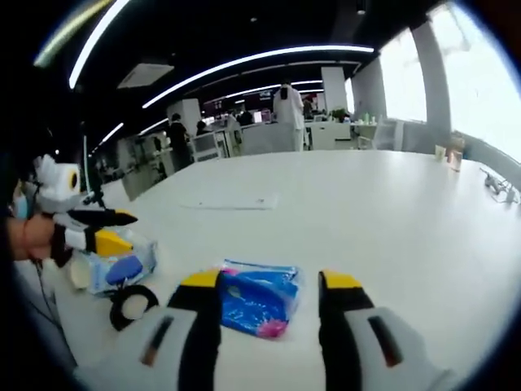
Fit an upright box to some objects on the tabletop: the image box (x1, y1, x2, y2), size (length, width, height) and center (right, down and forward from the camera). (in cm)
- blue plastic packet: [220, 260, 302, 338]; [12.9, 11.0, 3.5]; [-1.6, 12.4, 19.8] cm

